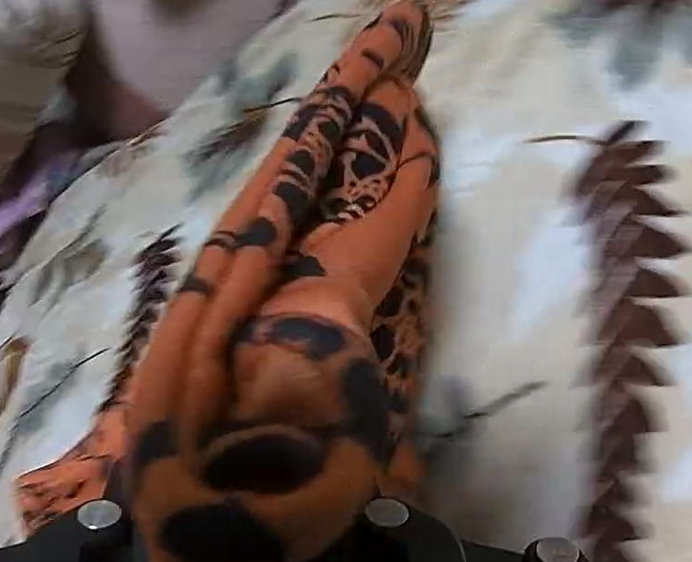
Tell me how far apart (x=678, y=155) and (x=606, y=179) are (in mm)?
40

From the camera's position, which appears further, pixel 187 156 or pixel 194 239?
pixel 187 156

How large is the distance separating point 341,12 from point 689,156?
1.192 ft

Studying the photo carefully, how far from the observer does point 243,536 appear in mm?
61

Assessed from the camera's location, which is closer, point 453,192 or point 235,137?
point 453,192

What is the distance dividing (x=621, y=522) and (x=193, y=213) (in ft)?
1.361

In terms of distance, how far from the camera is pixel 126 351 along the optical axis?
0.450m

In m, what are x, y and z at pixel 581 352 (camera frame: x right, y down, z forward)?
(0.102, 0.031, 0.225)

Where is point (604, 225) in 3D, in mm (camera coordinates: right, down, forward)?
(123, -24, 245)

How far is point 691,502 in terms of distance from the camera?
6.44 inches

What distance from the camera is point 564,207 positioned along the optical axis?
264 millimetres

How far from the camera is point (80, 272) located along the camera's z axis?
58.0 cm

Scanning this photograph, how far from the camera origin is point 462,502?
0.728ft

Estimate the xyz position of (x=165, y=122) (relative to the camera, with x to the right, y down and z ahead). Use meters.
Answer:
(-0.206, -0.185, 0.611)

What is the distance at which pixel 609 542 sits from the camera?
175mm

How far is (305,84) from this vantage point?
18.43 inches

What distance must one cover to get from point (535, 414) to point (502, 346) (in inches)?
1.53

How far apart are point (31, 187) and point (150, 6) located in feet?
0.903

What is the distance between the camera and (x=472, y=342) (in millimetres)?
263

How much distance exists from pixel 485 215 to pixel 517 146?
0.147ft

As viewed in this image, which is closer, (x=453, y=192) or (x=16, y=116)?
(x=453, y=192)

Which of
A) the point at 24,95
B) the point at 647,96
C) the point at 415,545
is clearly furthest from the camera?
the point at 24,95

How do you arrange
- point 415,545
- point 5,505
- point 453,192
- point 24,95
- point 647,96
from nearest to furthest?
point 415,545 < point 647,96 < point 453,192 < point 5,505 < point 24,95
